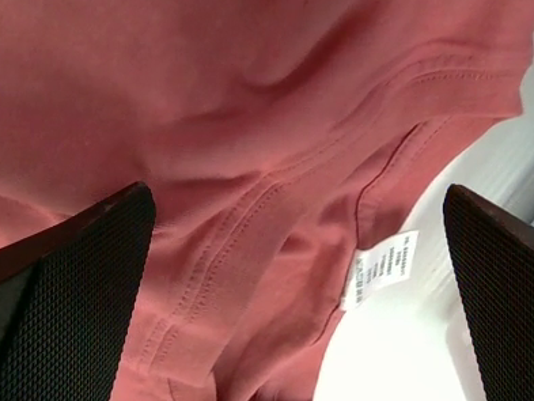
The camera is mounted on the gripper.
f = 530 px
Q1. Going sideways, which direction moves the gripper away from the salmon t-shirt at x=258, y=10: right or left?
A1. Right

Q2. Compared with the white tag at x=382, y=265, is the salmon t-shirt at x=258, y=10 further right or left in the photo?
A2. Left

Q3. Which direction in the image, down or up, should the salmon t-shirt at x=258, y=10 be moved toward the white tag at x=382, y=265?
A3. Down

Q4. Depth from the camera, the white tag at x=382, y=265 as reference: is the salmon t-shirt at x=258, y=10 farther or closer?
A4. Closer

